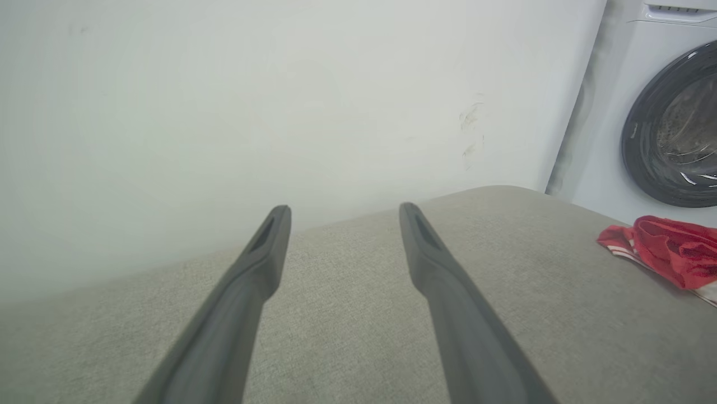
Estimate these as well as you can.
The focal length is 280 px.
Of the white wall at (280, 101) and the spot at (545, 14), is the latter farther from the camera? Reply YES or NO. YES.
